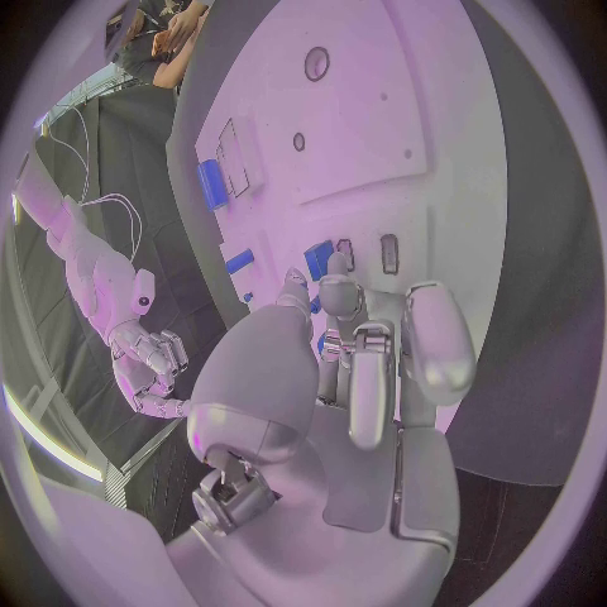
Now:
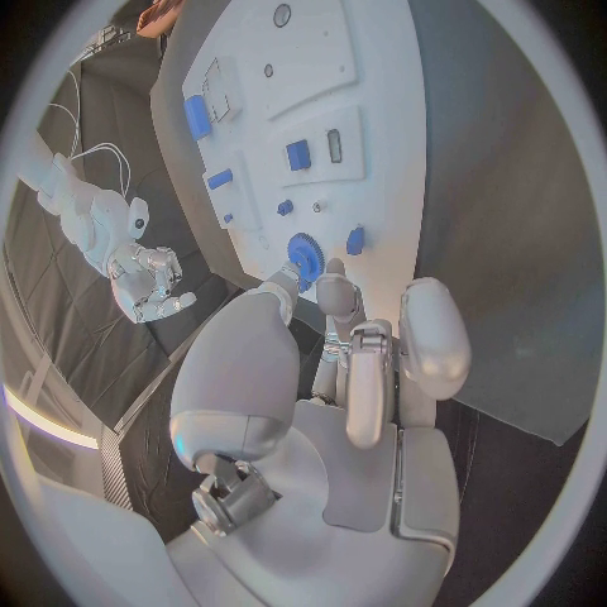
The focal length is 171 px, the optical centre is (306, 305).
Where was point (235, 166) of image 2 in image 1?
[257, 247]
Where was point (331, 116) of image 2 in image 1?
[388, 216]
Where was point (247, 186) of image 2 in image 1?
[271, 273]
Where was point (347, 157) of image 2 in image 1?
[405, 269]
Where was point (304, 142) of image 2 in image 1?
[347, 242]
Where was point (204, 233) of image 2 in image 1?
[221, 298]
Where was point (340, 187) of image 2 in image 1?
[391, 298]
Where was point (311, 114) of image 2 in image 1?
[358, 207]
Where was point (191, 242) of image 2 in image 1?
[208, 296]
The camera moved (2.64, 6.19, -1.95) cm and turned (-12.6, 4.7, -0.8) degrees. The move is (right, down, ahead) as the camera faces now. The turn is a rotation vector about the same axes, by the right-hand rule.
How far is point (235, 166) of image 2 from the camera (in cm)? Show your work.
Match in image 1: (257, 247)
Lens distortion: too large to triangulate
Depth by eye ≈ 21.5 cm
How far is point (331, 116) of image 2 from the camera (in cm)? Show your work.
Match in image 1: (388, 216)
Lens distortion: too large to triangulate
Depth by eye ≈ 11.4 cm
